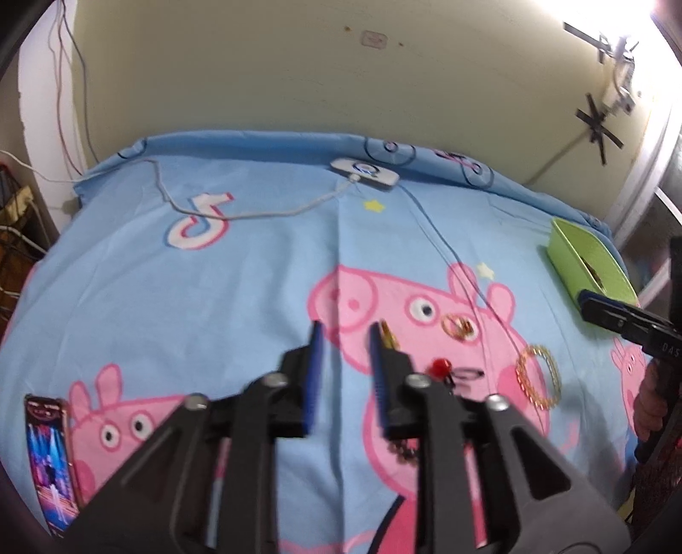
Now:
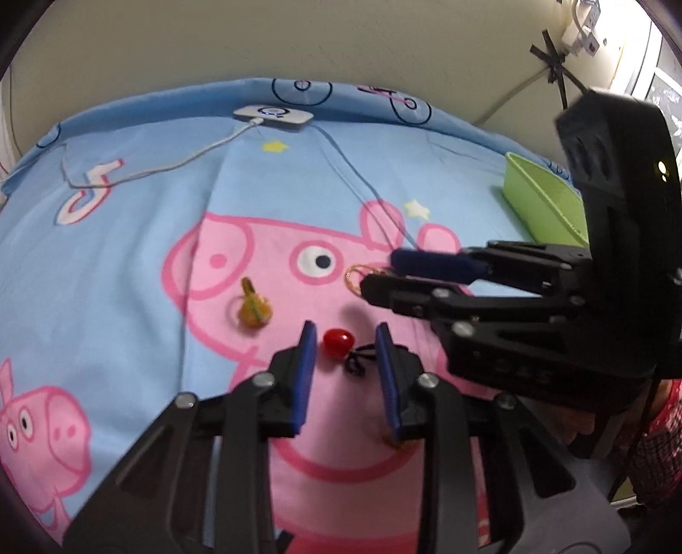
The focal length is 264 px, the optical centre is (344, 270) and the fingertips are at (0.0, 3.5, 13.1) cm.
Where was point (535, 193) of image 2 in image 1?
[571, 254]
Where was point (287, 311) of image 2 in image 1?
[408, 345]
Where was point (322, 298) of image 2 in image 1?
[429, 337]
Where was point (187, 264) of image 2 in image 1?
[330, 305]
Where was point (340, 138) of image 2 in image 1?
[424, 200]
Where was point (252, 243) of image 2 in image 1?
[376, 293]
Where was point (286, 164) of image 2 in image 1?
[386, 225]
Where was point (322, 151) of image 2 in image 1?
[412, 213]
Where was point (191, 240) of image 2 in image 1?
[328, 286]
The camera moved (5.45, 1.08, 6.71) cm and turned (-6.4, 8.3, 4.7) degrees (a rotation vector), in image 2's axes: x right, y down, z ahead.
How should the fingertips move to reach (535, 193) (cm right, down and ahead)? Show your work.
Same point in image 1: (571, 254)
Lens distortion: too large to triangulate
Depth ≈ 22.6 cm
Right of the camera ≈ 21.1 cm
Down from the camera ≈ -8.5 cm
Offset = (right, down, depth) - fingertips = (21.1, -8.5, 22.6) - (0.0, 3.5, 13.1) = (21.1, -12.0, 9.5) cm
Between the fingers? no
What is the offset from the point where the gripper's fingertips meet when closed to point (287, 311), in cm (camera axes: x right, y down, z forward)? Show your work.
Same point in image 1: (408, 345)
Lens distortion: too large to triangulate
Depth ≈ 13.8 cm
Right of the camera = (x - centre x) · depth / focal length = (287 - 344) · 13.8 / 264 = -3.0 cm
Down from the camera = (y - centre y) · depth / focal length = (311 - 270) · 13.8 / 264 = 2.1 cm
Offset = (right, down, depth) - fingertips = (-3.0, 2.1, 13.8) - (0.0, 3.5, 13.1) = (-3.0, -1.4, 0.7) cm
Between the fingers? maybe
